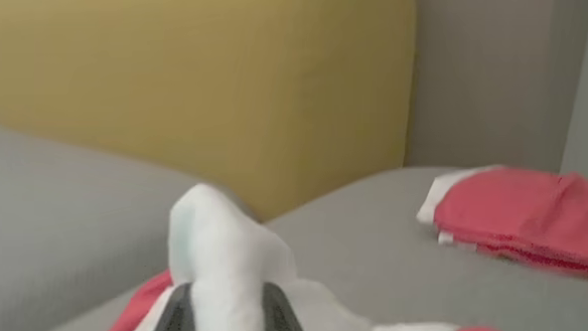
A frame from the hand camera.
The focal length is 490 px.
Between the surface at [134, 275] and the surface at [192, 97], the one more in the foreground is the surface at [134, 275].
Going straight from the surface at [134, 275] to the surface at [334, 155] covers 33.7 cm.
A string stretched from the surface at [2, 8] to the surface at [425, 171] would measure 105.7 cm.
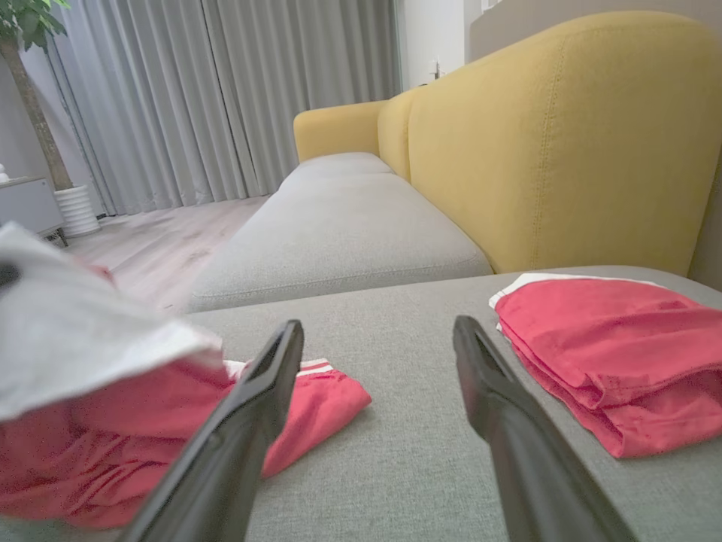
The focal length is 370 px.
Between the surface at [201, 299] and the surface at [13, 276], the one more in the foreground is the surface at [13, 276].
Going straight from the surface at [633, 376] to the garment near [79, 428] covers 33.1 cm.
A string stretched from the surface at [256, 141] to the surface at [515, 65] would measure 328.7 cm.
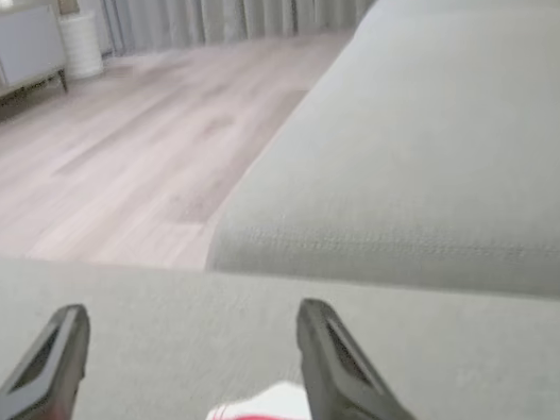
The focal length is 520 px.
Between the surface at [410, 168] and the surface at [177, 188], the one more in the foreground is the surface at [410, 168].
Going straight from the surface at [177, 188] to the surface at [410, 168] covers 106.5 cm.
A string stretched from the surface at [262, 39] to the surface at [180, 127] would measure 171.4 cm.
